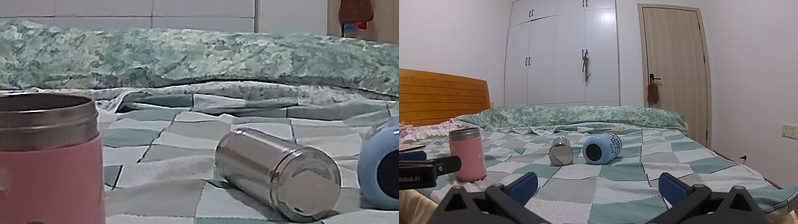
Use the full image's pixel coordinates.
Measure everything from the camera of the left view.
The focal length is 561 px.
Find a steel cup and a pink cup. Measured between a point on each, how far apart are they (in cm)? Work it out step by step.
Steel cup: pixel (277, 172), depth ≈ 44.9 cm
Pink cup: pixel (31, 199), depth ≈ 24.9 cm
Difference in the image plane ≈ 13.2 cm
Depth difference = 44.9 − 24.9 = 20.0 cm
Straight-line distance = √(difference in the image plane² + depth difference²) = √(13.2² + 20.0²) = 24.0 cm
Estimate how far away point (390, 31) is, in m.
2.27
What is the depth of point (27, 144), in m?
0.25
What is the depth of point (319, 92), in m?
1.07
